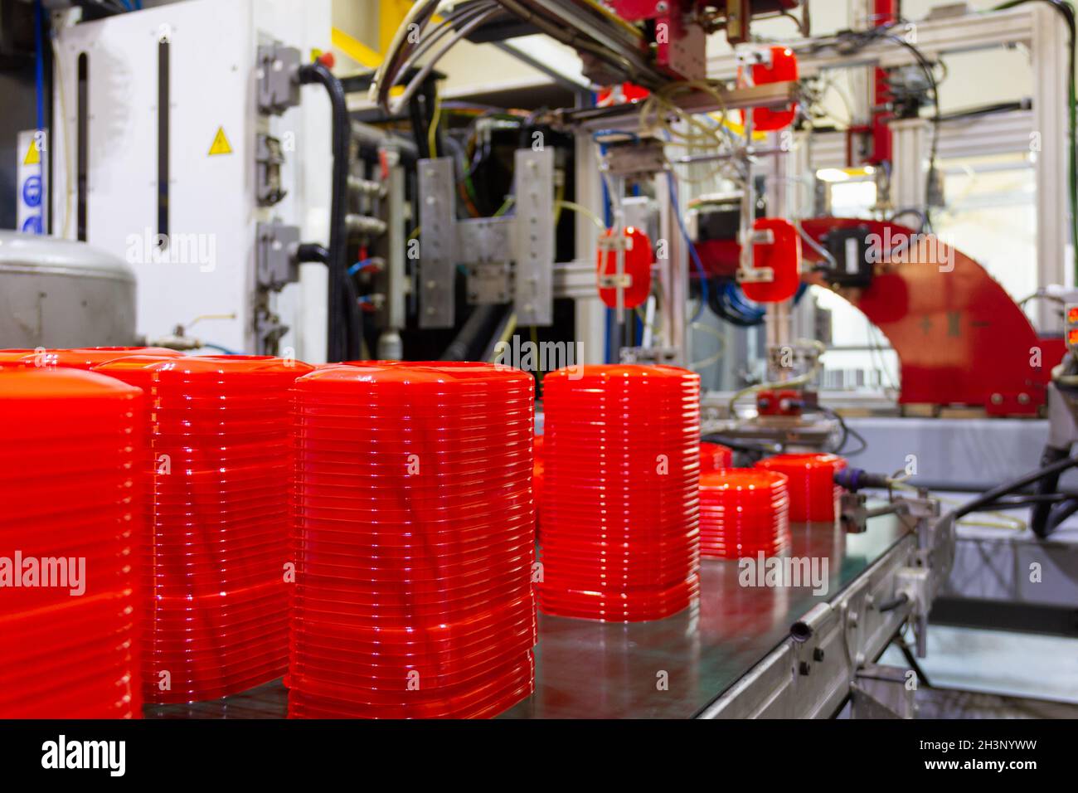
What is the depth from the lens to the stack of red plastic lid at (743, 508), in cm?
149.9
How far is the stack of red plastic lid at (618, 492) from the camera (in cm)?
112.6
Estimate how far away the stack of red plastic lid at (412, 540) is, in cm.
71.4
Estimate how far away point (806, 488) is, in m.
1.921
